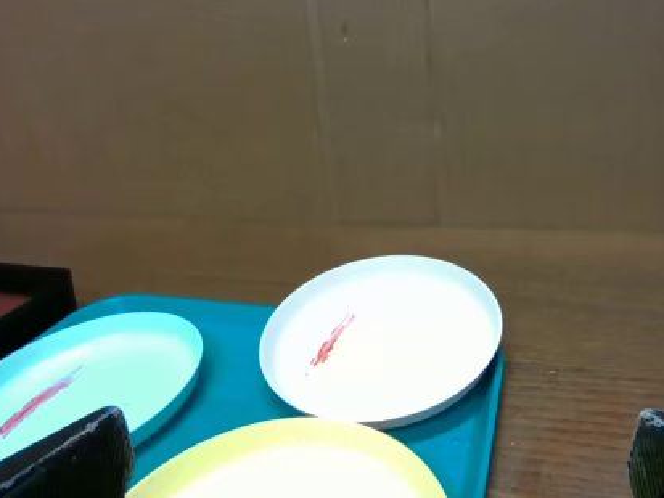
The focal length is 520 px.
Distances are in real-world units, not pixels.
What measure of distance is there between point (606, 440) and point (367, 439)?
0.479 feet

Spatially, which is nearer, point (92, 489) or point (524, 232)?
point (92, 489)

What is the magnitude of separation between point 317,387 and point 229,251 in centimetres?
31.5

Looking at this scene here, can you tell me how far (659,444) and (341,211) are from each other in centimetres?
62.1

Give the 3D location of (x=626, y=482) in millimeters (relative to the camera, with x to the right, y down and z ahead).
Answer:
(163, 130, 275)

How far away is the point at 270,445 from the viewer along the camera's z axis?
0.329 m

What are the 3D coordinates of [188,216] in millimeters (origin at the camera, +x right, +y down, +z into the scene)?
(-213, -50, 808)

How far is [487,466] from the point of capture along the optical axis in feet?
0.960

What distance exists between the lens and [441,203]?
0.634m

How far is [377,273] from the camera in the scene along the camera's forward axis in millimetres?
470

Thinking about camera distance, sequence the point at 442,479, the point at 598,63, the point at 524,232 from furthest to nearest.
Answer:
the point at 524,232, the point at 598,63, the point at 442,479

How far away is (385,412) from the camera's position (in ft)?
1.154

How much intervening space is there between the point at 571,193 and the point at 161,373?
45.7cm

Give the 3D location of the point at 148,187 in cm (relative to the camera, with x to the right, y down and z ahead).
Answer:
(-27.6, -9.4, 81.8)

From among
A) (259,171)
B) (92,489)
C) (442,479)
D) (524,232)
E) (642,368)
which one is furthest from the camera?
(259,171)

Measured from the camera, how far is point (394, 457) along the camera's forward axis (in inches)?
11.72

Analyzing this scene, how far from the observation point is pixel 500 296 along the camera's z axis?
471 millimetres

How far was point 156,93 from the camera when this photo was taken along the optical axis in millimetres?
740

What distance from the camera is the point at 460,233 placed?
0.611m

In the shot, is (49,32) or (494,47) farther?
(49,32)

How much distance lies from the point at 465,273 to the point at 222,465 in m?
0.238

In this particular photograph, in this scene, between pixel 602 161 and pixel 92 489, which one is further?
pixel 602 161

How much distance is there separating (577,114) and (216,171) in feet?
1.570
